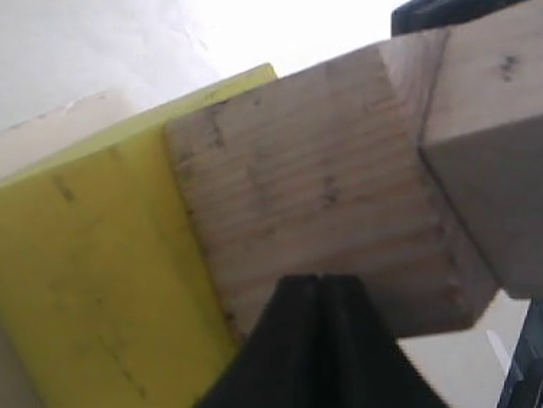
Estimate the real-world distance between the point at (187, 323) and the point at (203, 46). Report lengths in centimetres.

25.5cm

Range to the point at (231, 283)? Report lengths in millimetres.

135mm

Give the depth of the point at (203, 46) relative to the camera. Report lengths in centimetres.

37.3cm

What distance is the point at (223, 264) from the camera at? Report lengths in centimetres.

13.4cm

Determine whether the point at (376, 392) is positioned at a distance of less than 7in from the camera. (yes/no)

yes

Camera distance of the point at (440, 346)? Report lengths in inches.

20.2in

